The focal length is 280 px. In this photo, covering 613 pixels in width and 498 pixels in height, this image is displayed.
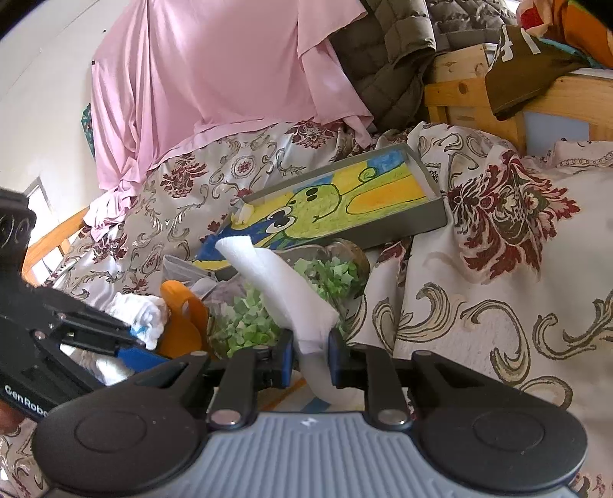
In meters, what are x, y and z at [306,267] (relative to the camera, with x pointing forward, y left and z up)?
(0.265, 0.004, -0.002)

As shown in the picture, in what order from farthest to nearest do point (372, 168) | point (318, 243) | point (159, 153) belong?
point (159, 153)
point (372, 168)
point (318, 243)

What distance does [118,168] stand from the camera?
0.97m

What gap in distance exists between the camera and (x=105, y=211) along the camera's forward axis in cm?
75.1

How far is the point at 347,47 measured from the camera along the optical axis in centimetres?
60.2

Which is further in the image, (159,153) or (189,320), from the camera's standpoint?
(159,153)

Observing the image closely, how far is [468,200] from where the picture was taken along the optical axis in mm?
273

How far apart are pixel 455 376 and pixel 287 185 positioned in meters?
0.52

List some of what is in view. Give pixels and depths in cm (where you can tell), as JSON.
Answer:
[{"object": "star jar", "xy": [249, 325]}, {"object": "limp white cloth", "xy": [283, 284], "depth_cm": 13.7}]

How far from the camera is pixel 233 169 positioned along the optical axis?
64.3 centimetres

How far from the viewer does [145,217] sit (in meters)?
0.62

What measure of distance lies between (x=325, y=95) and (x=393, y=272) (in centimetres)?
61.2

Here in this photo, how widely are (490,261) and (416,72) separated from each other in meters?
0.56

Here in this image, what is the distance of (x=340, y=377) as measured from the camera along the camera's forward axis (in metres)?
0.09

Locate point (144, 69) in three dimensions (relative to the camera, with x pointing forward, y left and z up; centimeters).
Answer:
(80.5, 68.4, 80.8)

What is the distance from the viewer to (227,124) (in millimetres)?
767

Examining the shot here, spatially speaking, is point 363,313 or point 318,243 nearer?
point 363,313

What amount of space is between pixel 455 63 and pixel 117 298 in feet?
2.28
